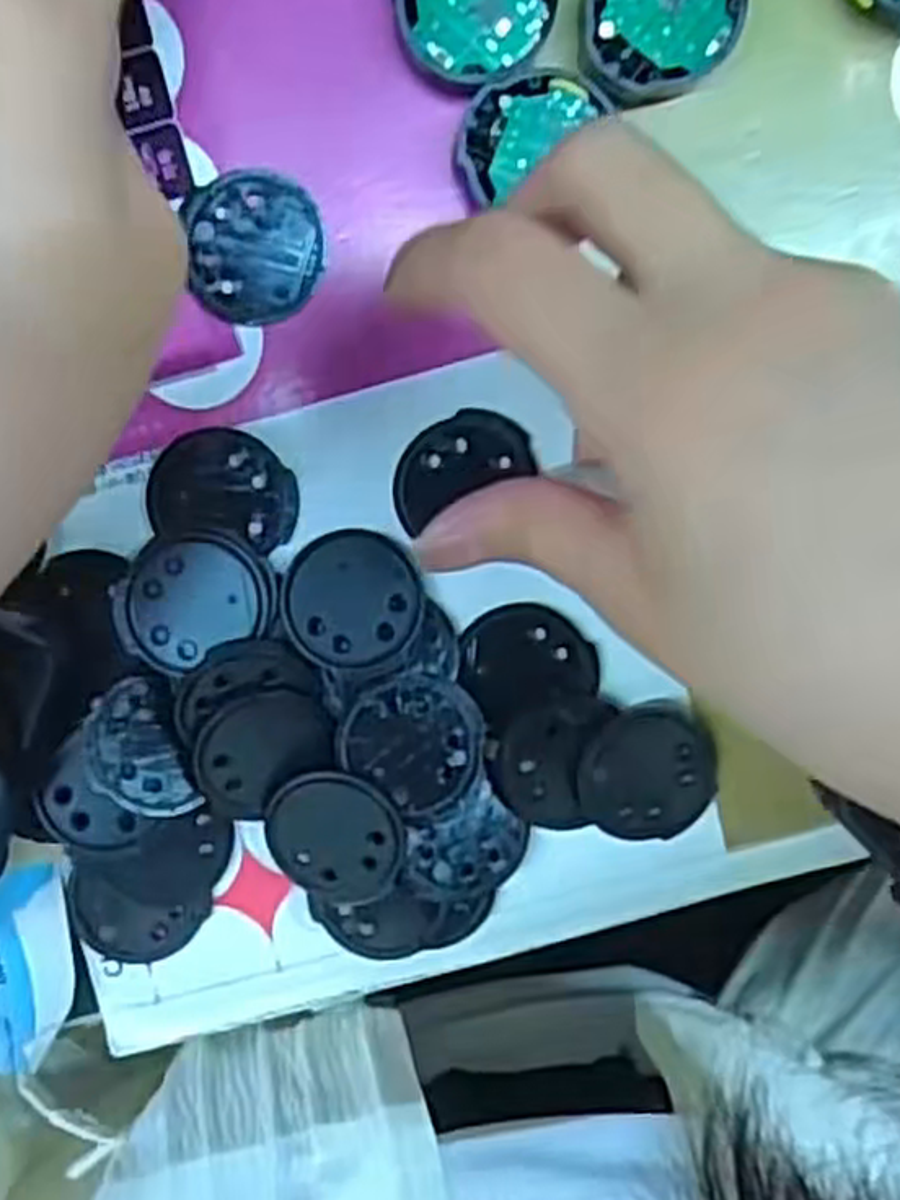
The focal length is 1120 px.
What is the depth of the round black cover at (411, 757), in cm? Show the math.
Endpoints: (410, 672), (410, 823)
Physical size ≈ 3.1 cm
Apparent size = 823 - 672 = 151 px
Distance = focal length · physical size / apparent size = 1120 · 3.1 / 151 = 23.0 cm
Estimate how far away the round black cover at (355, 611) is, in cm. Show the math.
Endpoints: (281, 597), (429, 597)
Physical size ≈ 3.1 cm
Apparent size = 429 - 281 = 148 px
Distance = focal length · physical size / apparent size = 1120 · 3.1 / 148 = 23.5 cm
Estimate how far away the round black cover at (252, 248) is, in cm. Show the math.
Endpoints: (252, 169), (252, 327)
Physical size ≈ 3.2 cm
Apparent size = 327 - 169 = 158 px
Distance = focal length · physical size / apparent size = 1120 · 3.2 / 158 = 22.7 cm
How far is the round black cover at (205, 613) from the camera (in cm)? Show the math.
Endpoints: (116, 603), (276, 603)
Physical size ≈ 3.3 cm
Apparent size = 276 - 116 = 160 px
Distance = focal length · physical size / apparent size = 1120 · 3.3 / 160 = 23.1 cm
